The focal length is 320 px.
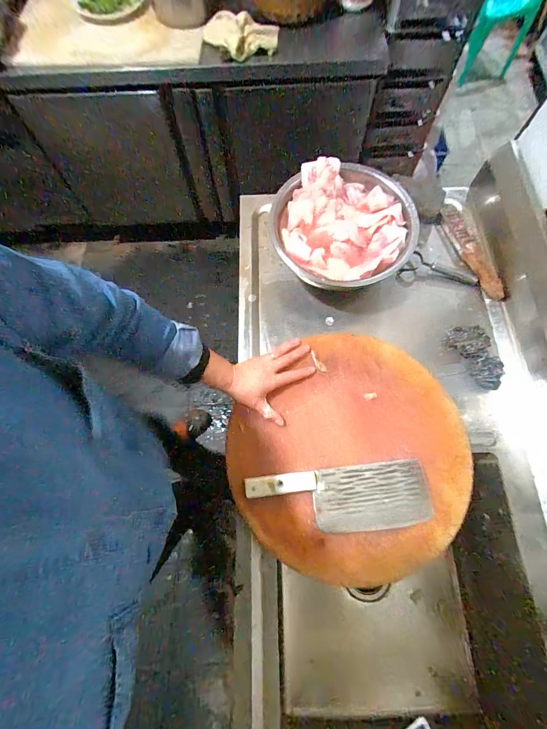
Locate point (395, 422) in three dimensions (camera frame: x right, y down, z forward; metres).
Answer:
(0.219, 0.104, 0.567)

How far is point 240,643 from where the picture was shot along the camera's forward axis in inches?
18.15

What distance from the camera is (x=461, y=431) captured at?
0.555 m

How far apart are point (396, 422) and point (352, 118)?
52.26 inches

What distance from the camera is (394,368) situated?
23.31 inches

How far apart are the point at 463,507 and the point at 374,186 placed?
63.5cm

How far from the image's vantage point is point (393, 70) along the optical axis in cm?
117.6

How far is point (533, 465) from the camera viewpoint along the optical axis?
584mm

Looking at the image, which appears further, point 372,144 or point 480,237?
point 372,144

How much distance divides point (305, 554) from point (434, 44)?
1.666 m

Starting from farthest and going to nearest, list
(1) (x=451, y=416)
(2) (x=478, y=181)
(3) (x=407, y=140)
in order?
(3) (x=407, y=140) → (2) (x=478, y=181) → (1) (x=451, y=416)

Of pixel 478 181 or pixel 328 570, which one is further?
pixel 478 181

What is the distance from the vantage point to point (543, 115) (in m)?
0.631

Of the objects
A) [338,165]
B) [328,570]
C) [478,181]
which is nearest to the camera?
[328,570]

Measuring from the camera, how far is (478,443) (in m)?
0.579

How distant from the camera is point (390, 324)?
0.689 metres

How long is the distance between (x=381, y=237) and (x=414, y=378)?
293 millimetres

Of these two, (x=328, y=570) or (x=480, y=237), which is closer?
(x=328, y=570)

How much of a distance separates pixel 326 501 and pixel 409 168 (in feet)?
5.178

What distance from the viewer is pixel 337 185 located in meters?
0.674

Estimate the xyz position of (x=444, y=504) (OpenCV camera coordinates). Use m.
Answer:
(0.274, 0.225, 0.508)

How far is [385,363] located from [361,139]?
1.280 metres

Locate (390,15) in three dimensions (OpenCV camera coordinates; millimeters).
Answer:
(376, -1128, 1024)
